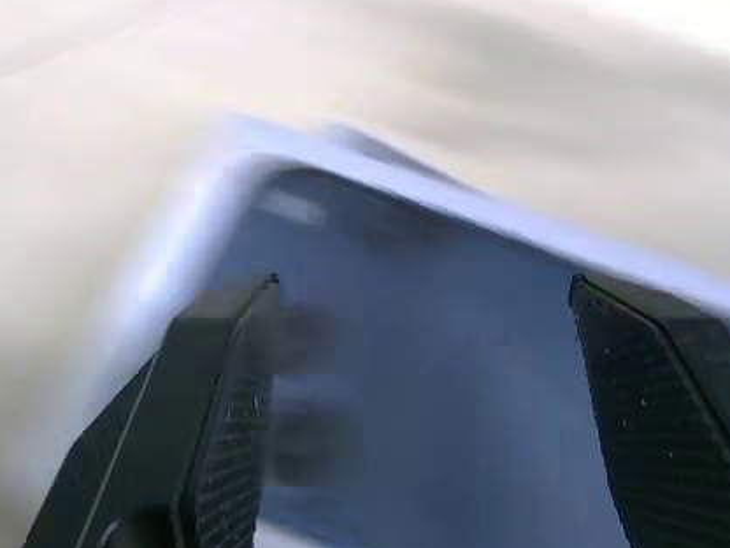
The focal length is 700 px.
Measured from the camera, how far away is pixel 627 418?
0.08 m

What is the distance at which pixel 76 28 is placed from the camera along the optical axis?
244mm

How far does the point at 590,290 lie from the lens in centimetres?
9.5

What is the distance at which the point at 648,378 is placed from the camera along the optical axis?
7.7 centimetres

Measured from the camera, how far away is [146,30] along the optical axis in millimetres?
251

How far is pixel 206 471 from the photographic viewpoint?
0.06 m

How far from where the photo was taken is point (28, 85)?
0.705 ft

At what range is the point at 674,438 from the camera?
0.233 ft

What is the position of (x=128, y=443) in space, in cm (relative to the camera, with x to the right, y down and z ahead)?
(-2.2, 1.6, 6.5)

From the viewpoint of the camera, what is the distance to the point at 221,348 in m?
0.07
